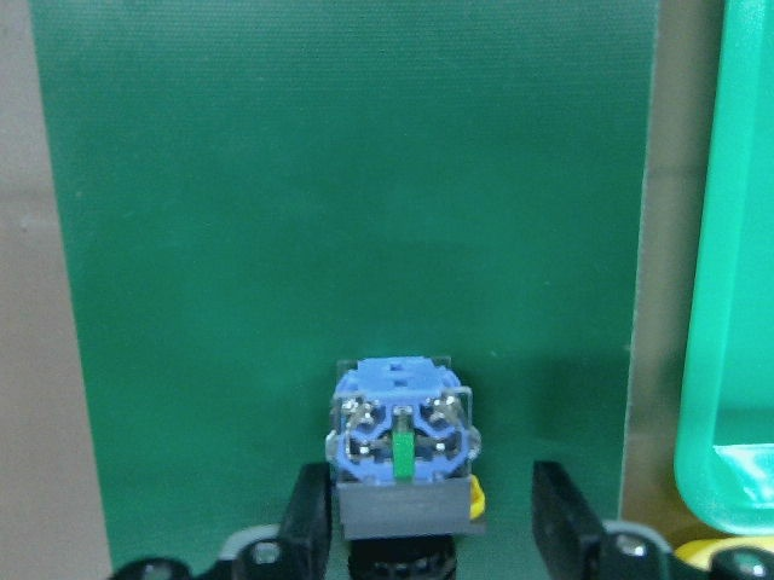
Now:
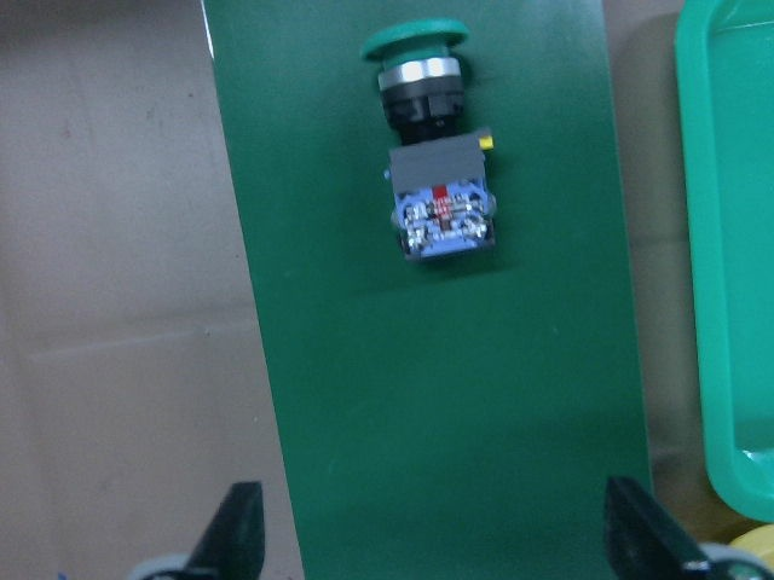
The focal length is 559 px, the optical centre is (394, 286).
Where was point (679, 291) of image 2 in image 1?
[669, 239]
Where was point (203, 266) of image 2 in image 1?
[21, 128]
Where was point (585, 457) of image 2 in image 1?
[539, 448]
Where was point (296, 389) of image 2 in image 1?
[113, 316]
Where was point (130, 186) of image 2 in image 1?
out of view
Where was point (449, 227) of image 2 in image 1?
moved
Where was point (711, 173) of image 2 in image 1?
[746, 77]
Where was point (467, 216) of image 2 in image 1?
moved
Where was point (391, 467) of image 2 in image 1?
[256, 444]
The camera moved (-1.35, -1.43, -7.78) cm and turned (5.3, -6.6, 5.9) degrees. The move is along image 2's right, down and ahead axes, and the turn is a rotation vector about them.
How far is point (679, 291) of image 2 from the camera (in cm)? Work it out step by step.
In image 1: (669, 239)
Lens distortion: small
Corrected for the turn = (669, 239) rotated by (-5.3, 6.6, -5.9) degrees = (748, 256)
Disparity in x = 748 − 679 = 69 px
Pixels from centre = 748 − 394 = 354 px
Depth = (focal length × move right − pixels from centre × move ahead) / disparity = (559 × (-1.35) − 354 × (-7.78)) / 69 = (-754.65 − (-2754.12)) / 69 = 1999.47 / 69 = 29.0 cm
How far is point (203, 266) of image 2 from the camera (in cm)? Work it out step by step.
In image 1: (21, 128)
Lens distortion: small
Corrected for the turn = (21, 128) rotated by (-5.3, 6.6, -5.9) degrees = (103, 223)
Disparity in x = 103 − 203 = -100 px
Pixels from centre = 103 − 394 = -291 px
Depth = (focal length × move right − pixels from centre × move ahead) / disparity = (559 × (-1.35) − (-291) × (-7.78)) / (-100) = (-754.65 − 2263.98) / (-100) = -3018.63 / (-100) = 30.2 cm
